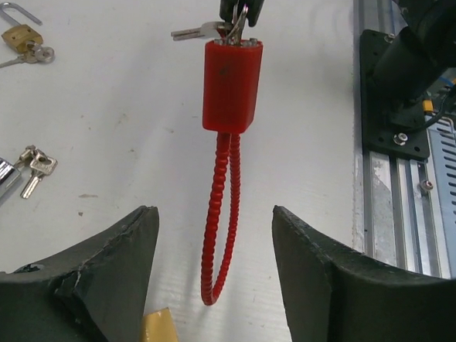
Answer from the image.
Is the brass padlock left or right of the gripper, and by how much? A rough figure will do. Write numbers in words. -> left twenty-one centimetres
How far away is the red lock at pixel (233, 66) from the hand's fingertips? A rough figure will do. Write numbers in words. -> seven centimetres
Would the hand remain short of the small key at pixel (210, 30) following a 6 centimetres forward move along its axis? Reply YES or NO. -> NO
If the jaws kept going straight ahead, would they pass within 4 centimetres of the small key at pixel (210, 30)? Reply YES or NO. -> NO
